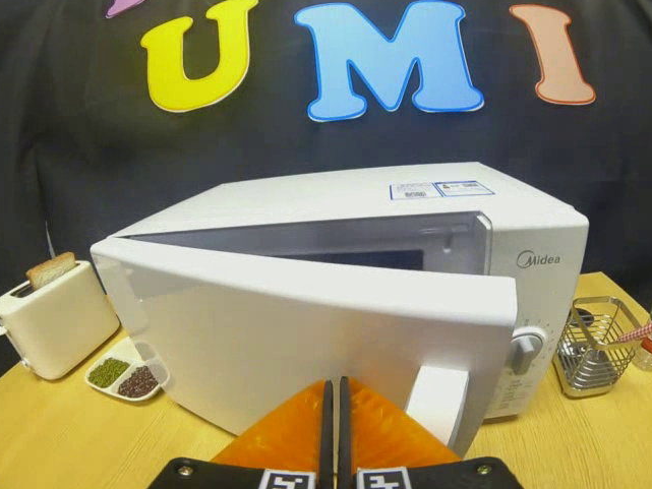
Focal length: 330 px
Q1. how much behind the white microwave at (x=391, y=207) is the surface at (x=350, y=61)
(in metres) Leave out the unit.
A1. 0.353

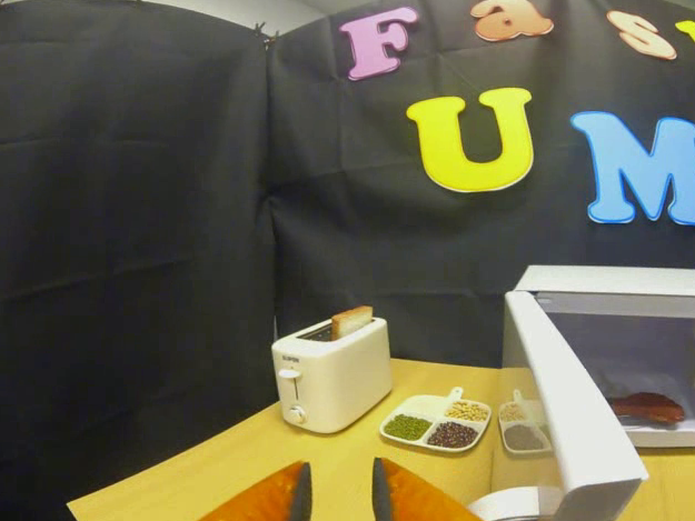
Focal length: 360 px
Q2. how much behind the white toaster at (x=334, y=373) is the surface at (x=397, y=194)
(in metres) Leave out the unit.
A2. 0.421

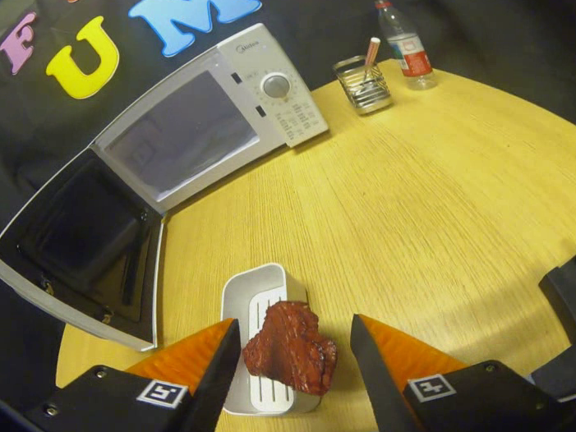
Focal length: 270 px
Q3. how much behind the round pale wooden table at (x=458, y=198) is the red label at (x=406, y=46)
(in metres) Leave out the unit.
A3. 0.091

